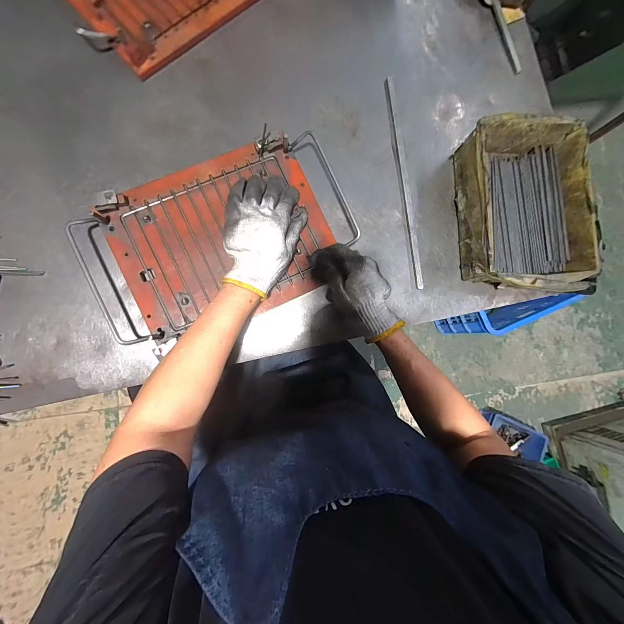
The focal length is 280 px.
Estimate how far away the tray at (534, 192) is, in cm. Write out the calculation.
Edges: (525, 113), (525, 288)
Actual size ≈ 27.8 cm
Size in the image = 288 - 113 = 175 px
Distance from the camera = focal length * actual size / size in the image = 280 * 27.8 / 175 = 44.5 cm
